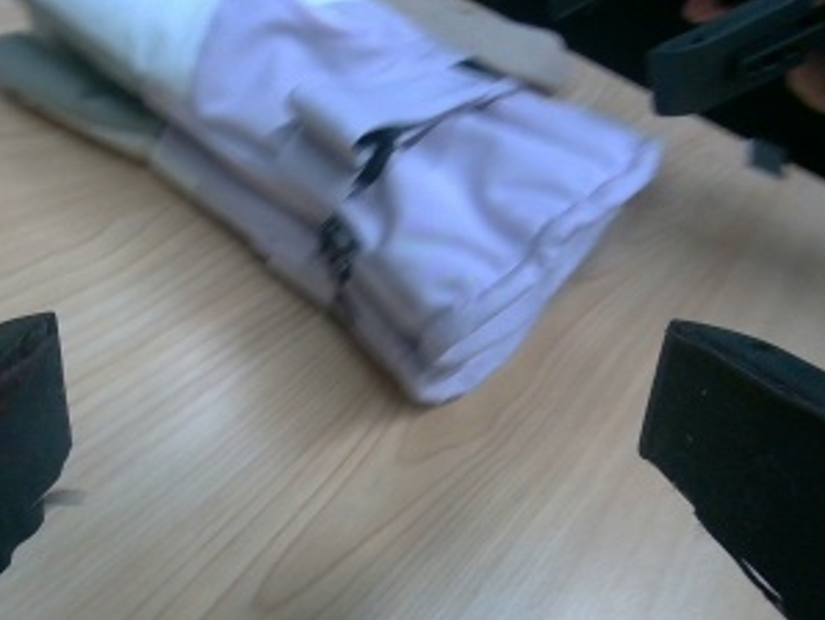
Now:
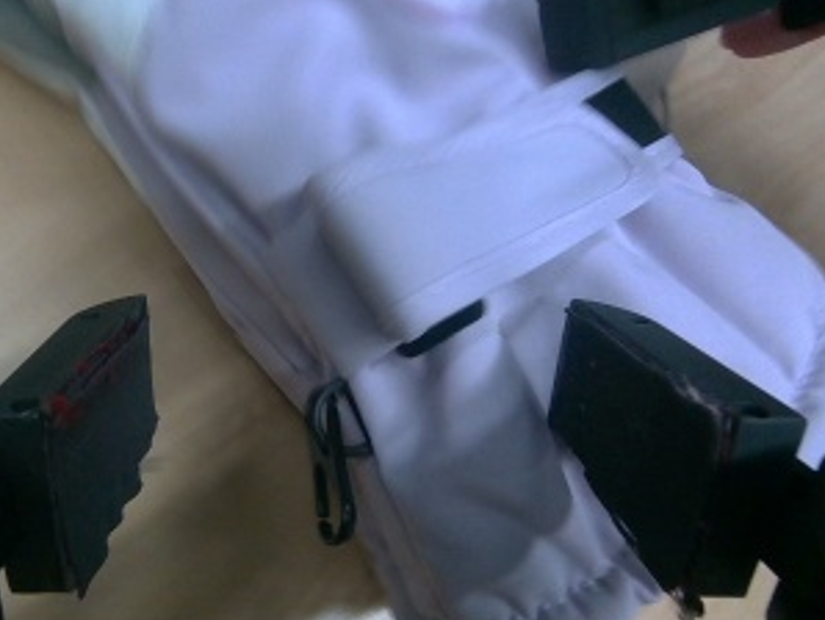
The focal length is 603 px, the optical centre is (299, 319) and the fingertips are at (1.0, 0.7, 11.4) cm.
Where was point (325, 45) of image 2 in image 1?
[287, 60]
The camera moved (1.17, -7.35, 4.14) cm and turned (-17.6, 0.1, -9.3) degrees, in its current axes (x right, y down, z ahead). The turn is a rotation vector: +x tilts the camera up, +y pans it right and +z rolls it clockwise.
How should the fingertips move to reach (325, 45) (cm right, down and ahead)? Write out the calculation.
Match in image 1: (287, 60)
Lens distortion: small
With the camera's turn undone = (287, 60) rotated by (17.6, -0.1, 9.3) degrees = (352, -200)
Disparity in y = -200 - 45 = -245 px
Pixels from centre = -200 - 319 = -519 px
Depth = (focal length * move down - pixels from centre * move ahead) / disparity = (603 * (-7.35) - (-519) * 4.14) / (-245) = (-4432.05 - (-2148.66)) / (-245) = -2283.39 / (-245) = 9.3 cm
Right of the camera = (x - centre x) * depth / focal length = (325 - 299) * 9.3 / 603 = 0.4 cm
Down from the camera = (y - centre y) * depth / focal length = (45 - 319) * 9.3 / 603 = -4.2 cm
From the fingertips = (right, down, depth) - fingertips = (0.4, -4.2, 9.3) - (1.0, 0.7, 11.4) = (-0.6, -4.9, -2.1) cm
If I closed now, would that point be between the fingertips? no
